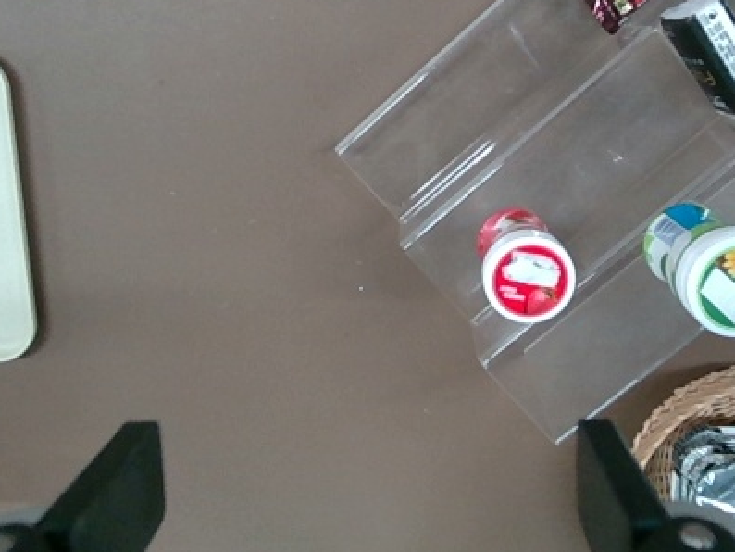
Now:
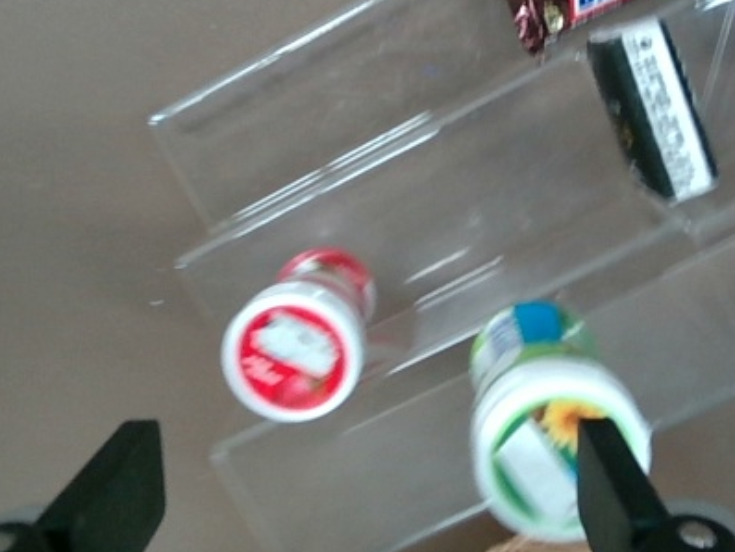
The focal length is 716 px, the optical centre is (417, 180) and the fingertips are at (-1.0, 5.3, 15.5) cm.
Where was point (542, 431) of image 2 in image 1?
[725, 271]
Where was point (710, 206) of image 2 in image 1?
out of view
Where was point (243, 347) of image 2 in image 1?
[497, 280]
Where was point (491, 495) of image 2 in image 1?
[703, 322]
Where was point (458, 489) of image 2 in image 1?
[652, 343]
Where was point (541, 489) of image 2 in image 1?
[733, 306]
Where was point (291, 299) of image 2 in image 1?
[521, 241]
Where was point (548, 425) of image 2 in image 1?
[727, 267]
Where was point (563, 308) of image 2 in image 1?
[696, 204]
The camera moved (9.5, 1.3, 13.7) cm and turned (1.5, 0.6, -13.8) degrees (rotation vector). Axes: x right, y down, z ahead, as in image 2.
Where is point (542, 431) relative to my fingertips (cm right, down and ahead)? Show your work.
Same point in image 1: (725, 271)
Lens distortion: small
Without the rotation = (725, 271) rotated by (-1.5, -0.6, 13.8) degrees = (685, 360)
Disparity in x = 685 - 542 = 143 px
Pixels from centre = 685 - 417 = 268 px
Depth = (focal length * move right - pixels from centre * move ahead) / disparity = (716 * 9.5 - 268 * 13.7) / 143 = (6802 - 3671.6) / 143 = 3130.4 / 143 = 21.9 cm
Right of the camera = (x - centre x) * depth / focal length = (542 - 417) * 21.9 / 716 = 3.8 cm
Down from the camera = (y - centre y) * depth / focal length = (431 - 180) * 21.9 / 716 = 7.7 cm
From the fingertips = (right, down, depth) - fingertips = (3.8, 7.7, 21.9) - (-1.0, 5.3, 15.5) = (4.8, 2.4, 6.4) cm
Between the fingers? no
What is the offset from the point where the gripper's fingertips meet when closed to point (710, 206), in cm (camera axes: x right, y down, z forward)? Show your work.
Same point in image 1: out of view, so can't triangulate
Depth ~ 30.6 cm
Right of the camera = (x - centre x) * depth / focal length = (710 - 417) * 30.6 / 716 = 12.5 cm
Down from the camera = (y - centre y) * depth / focal length = (206 - 180) * 30.6 / 716 = 1.1 cm
From the fingertips = (right, down, depth) - fingertips = (12.5, 1.1, 30.6) - (-1.0, 5.3, 15.5) = (13.5, -4.2, 15.1) cm
Between the fingers? no
